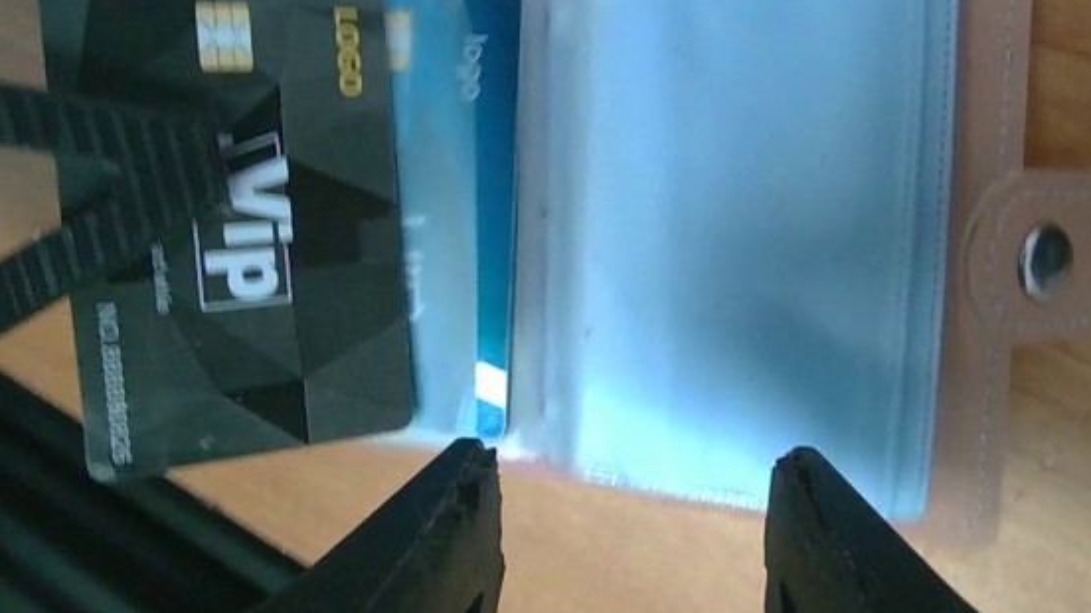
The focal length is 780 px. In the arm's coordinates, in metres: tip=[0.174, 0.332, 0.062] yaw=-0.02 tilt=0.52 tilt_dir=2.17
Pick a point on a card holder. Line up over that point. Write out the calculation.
Card holder: at (750, 198)
Where the gripper would land: (721, 382)
Gap right in the image ≈ 0.005 m
Gap up in the image ≈ 0.032 m
Image right, in the arm's axes = (cos(yaw), sin(yaw)) = (cos(-0.02), sin(-0.02)) = (1.000, -0.020)
Image up, in the arm's axes = (-sin(yaw), cos(yaw)) = (0.020, 1.000)
Move = gap right × image right + gap up × image up = 0.005 × (1.000, -0.020) + 0.032 × (0.020, 1.000) = (0.006, 0.032) m
New position = tip + move = (0.174, 0.332) + (0.006, 0.032) = (0.180, 0.364) m
Distance to move = √(0.006² + 0.032²) = 0.033 m
Lined up already (within 0.02 m)? 0.033 ≥ 0.02, so no
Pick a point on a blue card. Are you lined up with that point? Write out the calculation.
Blue card: at (473, 178)
Where the gripper would land: (721, 382)
Gap right in the image ≈ -0.046 m
Gap up in the image ≈ 0.036 m
Image right, in the arm's axes = (cos(yaw), sin(yaw)) = (cos(-0.02), sin(-0.02)) = (1.000, -0.020)
Image up, in the arm's axes = (-sin(yaw), cos(yaw)) = (0.020, 1.000)
Move = gap right × image right + gap up × image up = -0.046 × (1.000, -0.020) + 0.036 × (0.020, 1.000) = (-0.045, 0.037) m
New position = tip + move = (0.174, 0.332) + (-0.045, 0.037) = (0.129, 0.369) m
Distance to move = √((-0.045)² + 0.037²) = 0.058 m
Lined up (within 0.02 m)? 0.058 ≥ 0.02, so no
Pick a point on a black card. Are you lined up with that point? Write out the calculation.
Black card: at (236, 258)
Where the gripper would land: (721, 382)
Gap right in the image ≈ -0.080 m
Gap up in the image ≈ 0.022 m
Image right, in the arm's axes = (cos(yaw), sin(yaw)) = (cos(-0.02), sin(-0.02)) = (1.000, -0.020)
Image up, in the arm's axes = (-sin(yaw), cos(yaw)) = (0.020, 1.000)
Move = gap right × image right + gap up × image up = -0.080 × (1.000, -0.020) + 0.022 × (0.020, 1.000) = (-0.080, 0.024) m
New position = tip + move = (0.174, 0.332) + (-0.080, 0.024) = (0.094, 0.356) m
Distance to move = √((-0.080)² + 0.024²) = 0.084 m
Lined up (within 0.02 m)? 0.084 ≥ 0.02, so no
